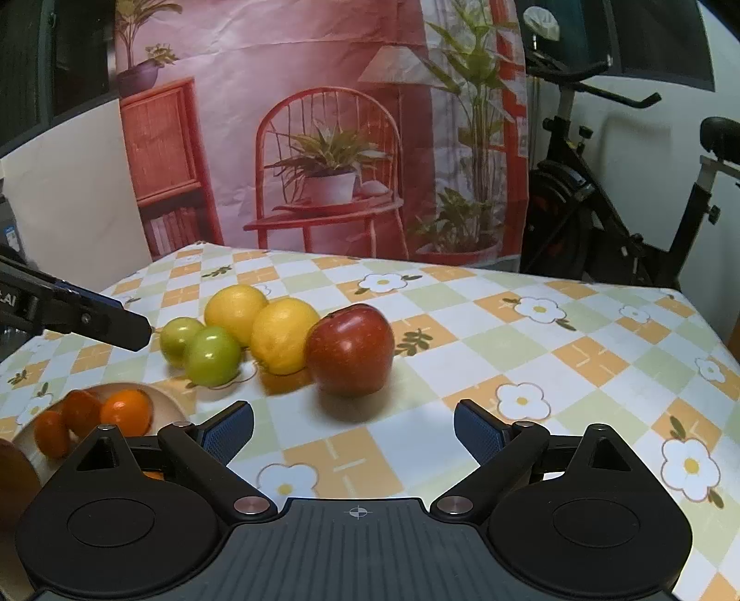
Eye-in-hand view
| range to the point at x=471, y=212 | 1052 mm |
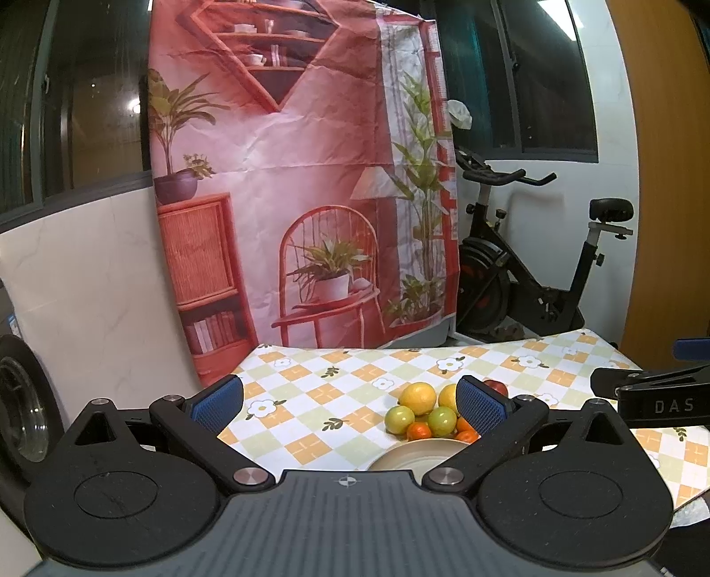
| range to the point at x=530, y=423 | 77 mm |
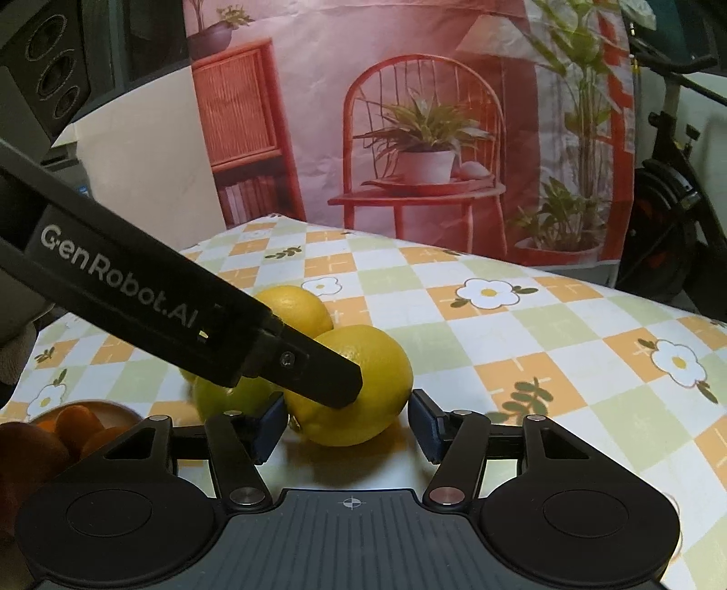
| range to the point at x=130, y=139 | 906 mm |
